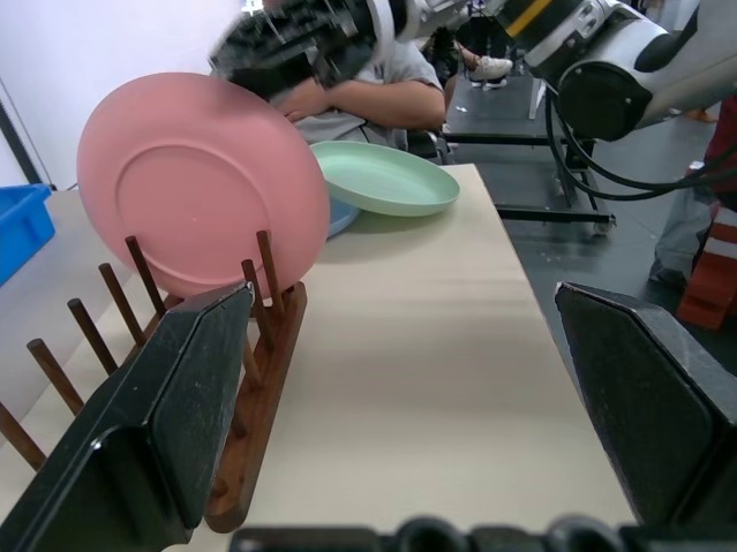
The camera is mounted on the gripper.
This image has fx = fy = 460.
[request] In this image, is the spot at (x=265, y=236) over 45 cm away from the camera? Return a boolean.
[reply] False
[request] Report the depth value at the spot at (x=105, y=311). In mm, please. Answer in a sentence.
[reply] The spot at (x=105, y=311) has a depth from the camera of 405 mm.
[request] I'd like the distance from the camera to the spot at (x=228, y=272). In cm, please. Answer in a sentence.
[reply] The z-distance from the camera to the spot at (x=228, y=272) is 36.4 cm.
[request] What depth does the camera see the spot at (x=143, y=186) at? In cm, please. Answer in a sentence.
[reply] In camera coordinates, the spot at (x=143, y=186) has a depth of 32.0 cm.
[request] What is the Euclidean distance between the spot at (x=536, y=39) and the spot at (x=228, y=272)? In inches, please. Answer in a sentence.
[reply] The actual distance between the spot at (x=536, y=39) and the spot at (x=228, y=272) is close to 11.4 in.
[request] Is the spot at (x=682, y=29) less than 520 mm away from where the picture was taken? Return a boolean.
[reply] True
